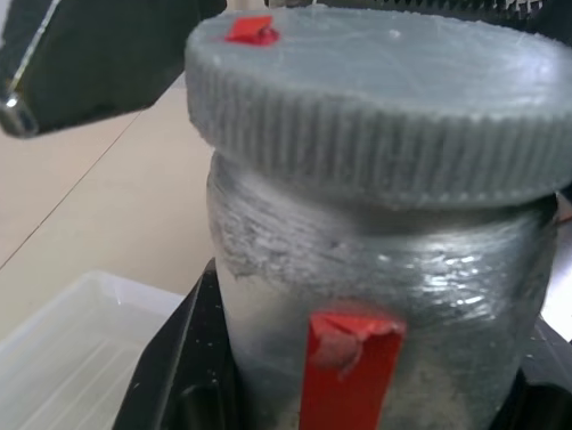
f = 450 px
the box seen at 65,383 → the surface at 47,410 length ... 16 mm
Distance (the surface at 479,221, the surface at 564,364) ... 28 mm
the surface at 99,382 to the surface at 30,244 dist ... 170 mm
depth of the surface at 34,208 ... 411 mm
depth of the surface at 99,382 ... 248 mm
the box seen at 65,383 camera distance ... 248 mm
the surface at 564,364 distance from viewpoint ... 60 mm
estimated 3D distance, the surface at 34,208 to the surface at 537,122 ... 444 mm
